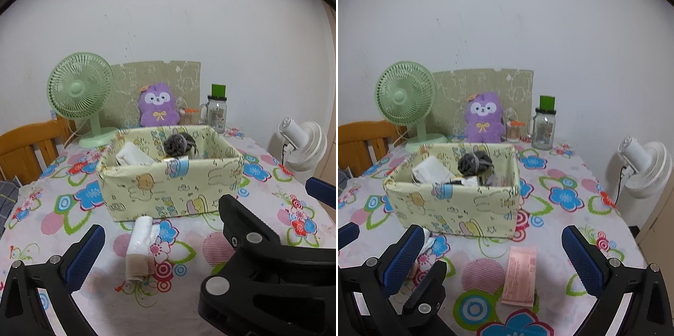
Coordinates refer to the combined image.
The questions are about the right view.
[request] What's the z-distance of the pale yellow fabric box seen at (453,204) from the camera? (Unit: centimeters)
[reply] About 21.3 cm.
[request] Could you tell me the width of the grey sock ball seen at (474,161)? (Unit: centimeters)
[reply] About 3.7 cm.
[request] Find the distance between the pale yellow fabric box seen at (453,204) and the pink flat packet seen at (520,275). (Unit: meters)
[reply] About 0.127 m.
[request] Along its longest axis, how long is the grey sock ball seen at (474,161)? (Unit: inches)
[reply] About 2.5 in.
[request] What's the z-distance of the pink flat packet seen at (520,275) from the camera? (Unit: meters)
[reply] About 0.187 m.
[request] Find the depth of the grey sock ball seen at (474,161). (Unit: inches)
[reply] About 11.2 in.
